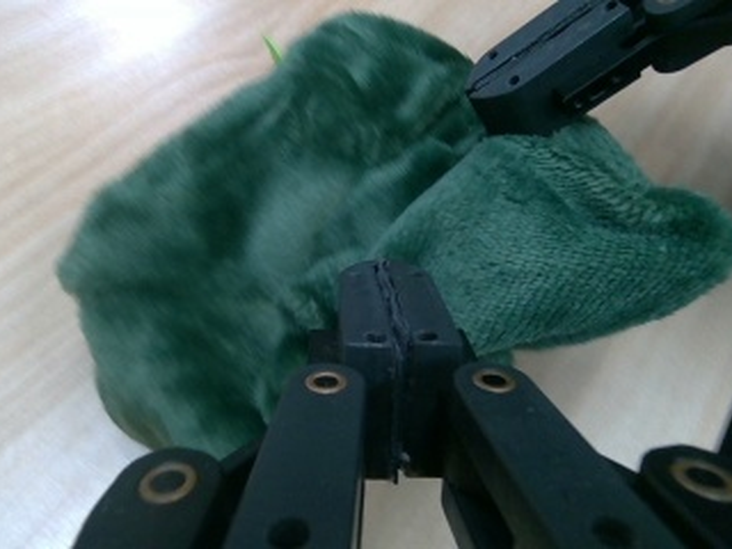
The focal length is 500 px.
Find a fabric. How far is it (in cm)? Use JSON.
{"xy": [339, 170], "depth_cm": 15.0}
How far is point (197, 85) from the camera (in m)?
0.222
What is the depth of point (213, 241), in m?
0.136
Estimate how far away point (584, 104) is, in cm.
12.8
